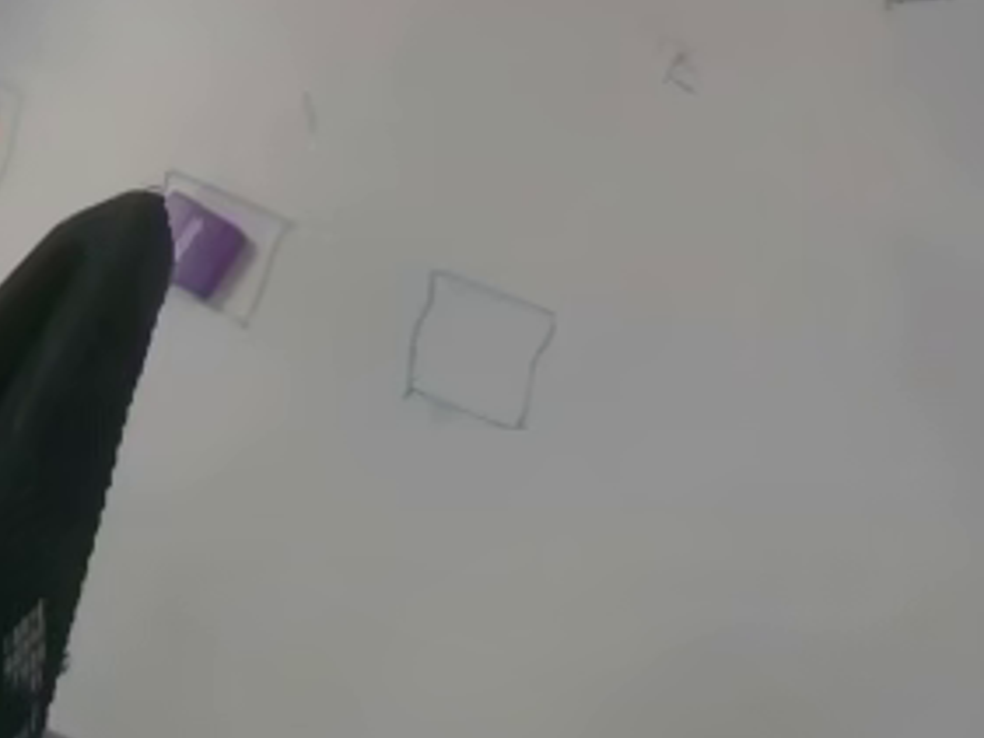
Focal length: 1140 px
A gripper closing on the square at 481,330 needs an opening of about 0.05 m.
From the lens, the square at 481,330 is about 0.44 m away.
